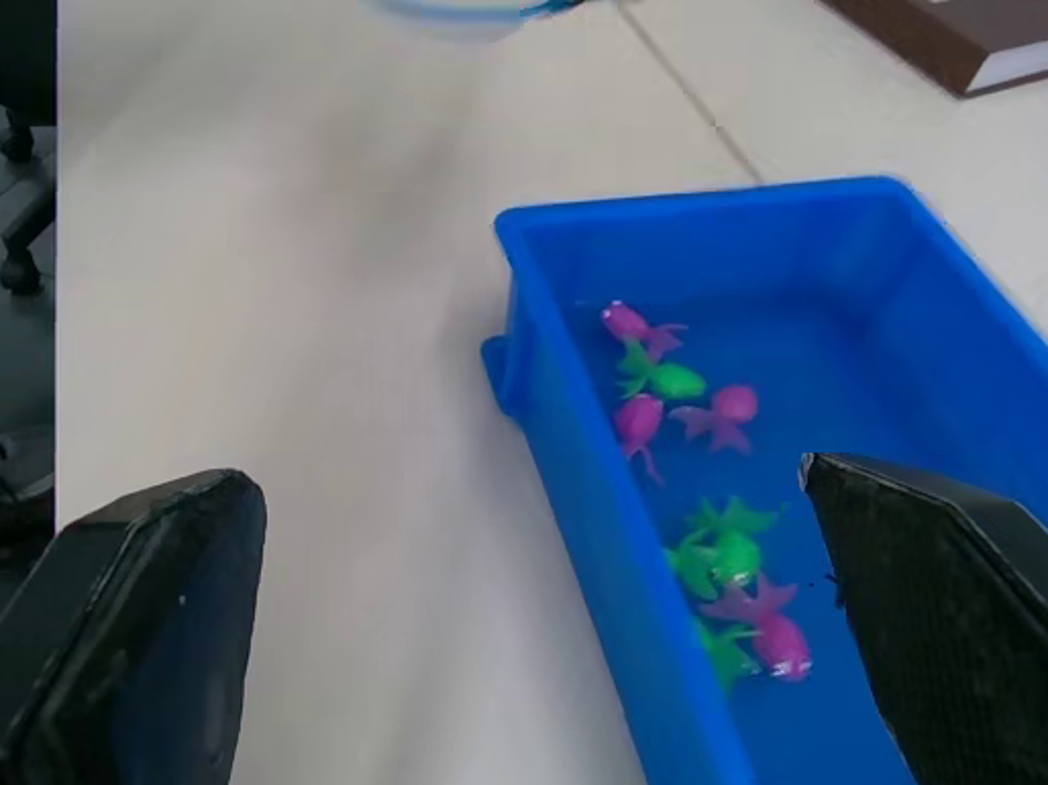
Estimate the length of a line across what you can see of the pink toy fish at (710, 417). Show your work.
Actual size ≈ 3.3 cm
Endpoints: (669, 415), (749, 420)
Size in pixels = √((749 - 669)² + (420 - 415)²) = 80 px
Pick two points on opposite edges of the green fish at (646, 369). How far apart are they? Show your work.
Actual size ≈ 3.2 cm
Endpoints: (618, 368), (693, 372)
Size in pixels = √((693 - 618)² + (372 - 368)²) = 75 px
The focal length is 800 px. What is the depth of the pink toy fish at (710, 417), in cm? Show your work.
Depth = focal length × actual size / size in pixels = 800 × 3.3 / 80 = 33.0 cm
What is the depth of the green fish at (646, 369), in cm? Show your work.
Depth = focal length × actual size / size in pixels = 800 × 3.2 / 75 = 34.1 cm
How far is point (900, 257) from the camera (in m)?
0.342
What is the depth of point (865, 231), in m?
0.353
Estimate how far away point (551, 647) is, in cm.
27.9
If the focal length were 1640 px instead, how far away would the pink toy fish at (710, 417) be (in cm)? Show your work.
Depth = focal length × actual size / size in pixels = 1640 × 3.3 / 80 = 67.7 cm
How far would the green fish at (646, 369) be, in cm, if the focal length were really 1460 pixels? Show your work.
Depth = focal length × actual size / size in pixels = 1460 × 3.2 / 75 = 62.3 cm
